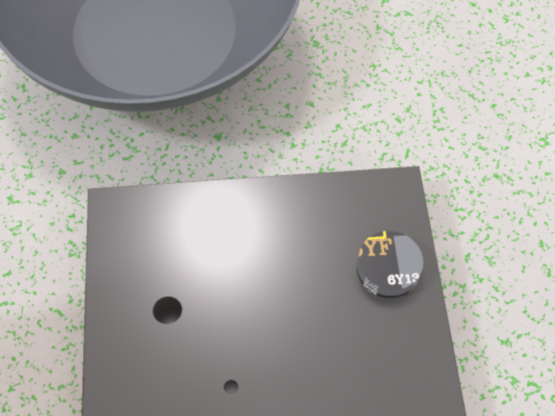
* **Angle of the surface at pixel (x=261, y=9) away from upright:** 45 degrees
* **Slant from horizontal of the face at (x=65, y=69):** 43 degrees
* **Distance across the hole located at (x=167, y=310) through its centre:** 0.9 cm
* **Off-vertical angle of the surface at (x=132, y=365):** 90 degrees
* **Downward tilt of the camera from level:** 62 degrees
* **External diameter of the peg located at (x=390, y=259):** 1.9 cm
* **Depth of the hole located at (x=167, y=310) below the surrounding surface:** 0.9 cm
